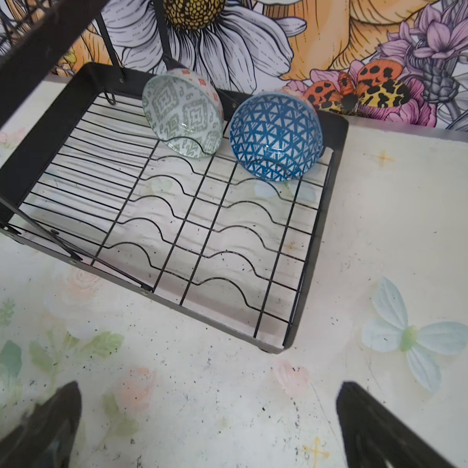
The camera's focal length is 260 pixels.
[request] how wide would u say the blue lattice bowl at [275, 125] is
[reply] 11.1 centimeters wide.
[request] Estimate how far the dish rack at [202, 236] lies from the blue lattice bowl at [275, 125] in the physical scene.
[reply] Somewhere around 15.0 centimeters.
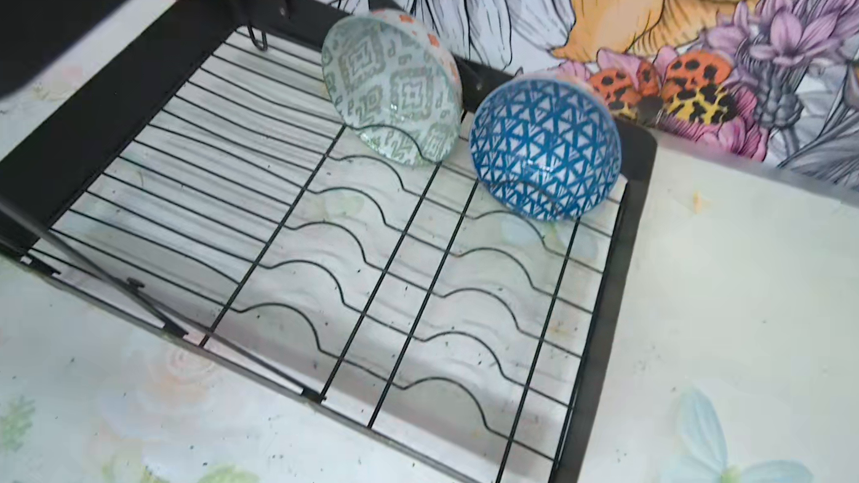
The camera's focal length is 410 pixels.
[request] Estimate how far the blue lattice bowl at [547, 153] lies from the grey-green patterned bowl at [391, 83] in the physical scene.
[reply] Somewhere around 15.9 centimeters.
